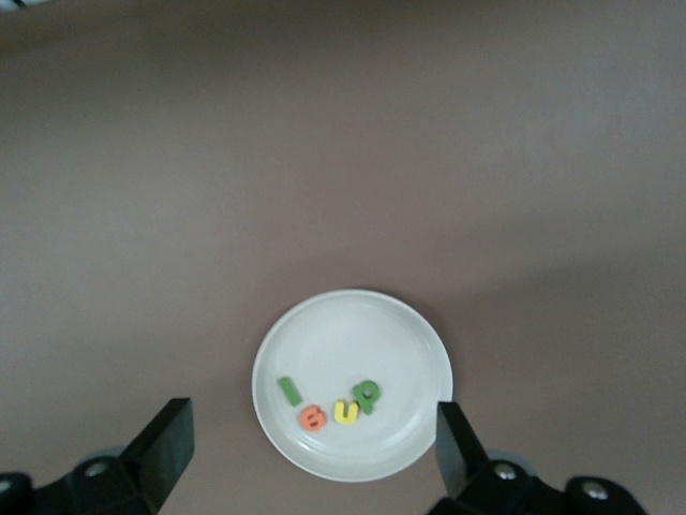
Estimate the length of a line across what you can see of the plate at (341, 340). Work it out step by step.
Physical size: about 19.7 cm
Opposite edges: (314, 474), (386, 295)
Size in the image = sqrt((386 - 314)^2 + (474 - 295)^2) = 193 px
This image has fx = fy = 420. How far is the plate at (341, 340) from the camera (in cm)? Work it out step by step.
Depth = focal length * physical size / size in the image = 420 * 19.7 / 193 = 42.9 cm
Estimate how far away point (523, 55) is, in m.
0.40
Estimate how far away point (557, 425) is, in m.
0.44
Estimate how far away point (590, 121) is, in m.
0.40
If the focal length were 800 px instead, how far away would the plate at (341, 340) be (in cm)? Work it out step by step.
Depth = focal length * physical size / size in the image = 800 * 19.7 / 193 = 81.7 cm
